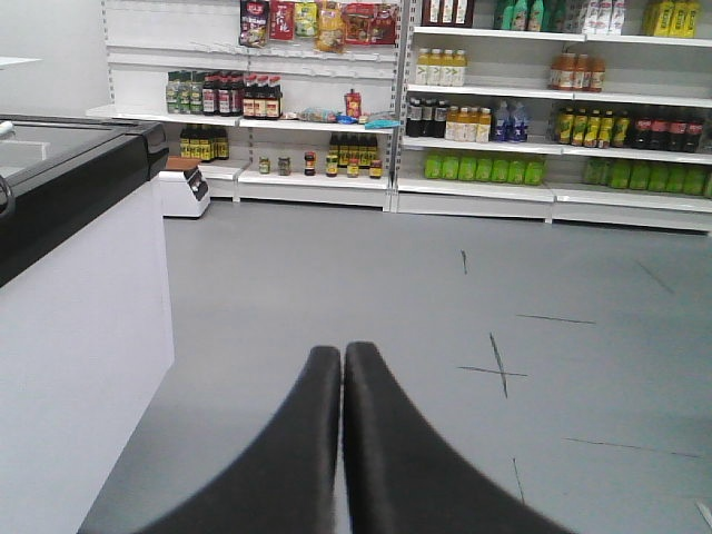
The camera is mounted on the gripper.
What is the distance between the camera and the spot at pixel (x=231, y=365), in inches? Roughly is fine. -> 69
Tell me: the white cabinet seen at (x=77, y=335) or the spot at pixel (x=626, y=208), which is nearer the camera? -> white cabinet seen at (x=77, y=335)
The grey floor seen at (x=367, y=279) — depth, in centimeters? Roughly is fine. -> 237
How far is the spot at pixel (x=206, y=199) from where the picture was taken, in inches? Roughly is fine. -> 124
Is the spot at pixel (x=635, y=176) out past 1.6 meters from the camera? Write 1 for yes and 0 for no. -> 1
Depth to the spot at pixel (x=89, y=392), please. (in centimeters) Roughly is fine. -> 80
